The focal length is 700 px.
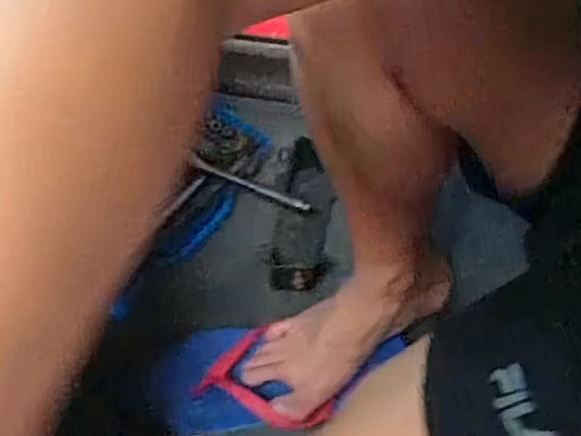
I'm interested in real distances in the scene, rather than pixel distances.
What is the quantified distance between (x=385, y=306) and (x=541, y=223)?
0.633ft

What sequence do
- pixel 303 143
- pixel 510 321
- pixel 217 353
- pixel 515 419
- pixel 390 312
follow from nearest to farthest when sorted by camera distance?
1. pixel 515 419
2. pixel 510 321
3. pixel 390 312
4. pixel 217 353
5. pixel 303 143

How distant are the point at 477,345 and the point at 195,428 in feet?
1.088

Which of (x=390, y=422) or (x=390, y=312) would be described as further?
(x=390, y=312)

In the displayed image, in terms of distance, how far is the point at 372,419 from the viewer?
627 millimetres

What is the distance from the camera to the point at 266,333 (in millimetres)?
799

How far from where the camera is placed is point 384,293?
0.707 m

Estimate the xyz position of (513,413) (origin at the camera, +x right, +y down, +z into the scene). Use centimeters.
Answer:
(16.5, 14.5, 51.6)

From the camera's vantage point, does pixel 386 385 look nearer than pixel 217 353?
Yes

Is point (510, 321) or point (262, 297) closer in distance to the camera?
point (510, 321)

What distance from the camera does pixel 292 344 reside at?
0.779 metres

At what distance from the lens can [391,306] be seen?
28.00 inches

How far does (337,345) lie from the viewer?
2.416ft

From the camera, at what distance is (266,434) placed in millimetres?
771

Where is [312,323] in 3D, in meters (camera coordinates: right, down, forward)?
(0.025, 0.119, 0.791)

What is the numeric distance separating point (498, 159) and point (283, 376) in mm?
352

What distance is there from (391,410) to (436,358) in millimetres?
61

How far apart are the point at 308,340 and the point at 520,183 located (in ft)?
1.035

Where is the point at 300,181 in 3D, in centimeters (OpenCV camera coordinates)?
(1.3, -4.7, 90.8)

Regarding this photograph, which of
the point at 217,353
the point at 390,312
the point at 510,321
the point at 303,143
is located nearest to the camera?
the point at 510,321

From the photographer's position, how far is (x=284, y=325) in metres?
0.799

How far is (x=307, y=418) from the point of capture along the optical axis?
73.7cm

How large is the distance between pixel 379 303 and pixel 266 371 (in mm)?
153
